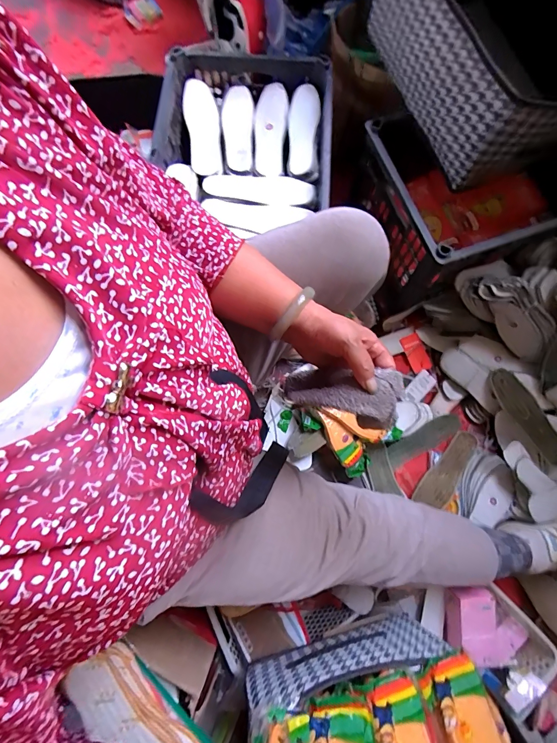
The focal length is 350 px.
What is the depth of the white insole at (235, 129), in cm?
78.4
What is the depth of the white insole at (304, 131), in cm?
74.7
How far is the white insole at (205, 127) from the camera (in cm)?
78.9
